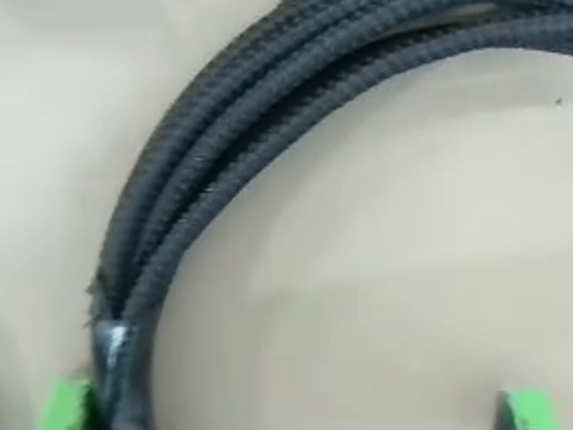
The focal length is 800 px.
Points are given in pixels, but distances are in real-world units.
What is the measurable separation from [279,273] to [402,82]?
40mm

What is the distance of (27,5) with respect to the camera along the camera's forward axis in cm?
13.0

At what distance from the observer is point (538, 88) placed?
132 mm

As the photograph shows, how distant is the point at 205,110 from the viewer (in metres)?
0.124

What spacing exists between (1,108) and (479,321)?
95 mm

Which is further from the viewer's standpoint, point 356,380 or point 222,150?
point 356,380

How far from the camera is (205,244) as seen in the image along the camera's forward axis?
14.2 centimetres

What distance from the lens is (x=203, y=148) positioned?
0.125m

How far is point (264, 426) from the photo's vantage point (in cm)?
15.2

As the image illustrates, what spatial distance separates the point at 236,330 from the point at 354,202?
3.2 cm

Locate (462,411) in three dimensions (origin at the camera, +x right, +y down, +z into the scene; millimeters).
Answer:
(33, 39, 151)

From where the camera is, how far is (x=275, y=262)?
14.2 centimetres

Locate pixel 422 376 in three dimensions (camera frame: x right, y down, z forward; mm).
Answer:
(25, 31, 149)

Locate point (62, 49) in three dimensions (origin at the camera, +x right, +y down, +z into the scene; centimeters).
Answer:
(-3.9, -2.8, 13.2)

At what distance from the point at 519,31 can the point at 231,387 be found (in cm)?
8.3

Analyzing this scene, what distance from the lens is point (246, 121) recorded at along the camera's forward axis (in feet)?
0.409

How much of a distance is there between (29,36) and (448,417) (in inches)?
4.14

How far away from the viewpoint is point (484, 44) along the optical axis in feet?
0.400

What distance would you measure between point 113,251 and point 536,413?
2.89 inches
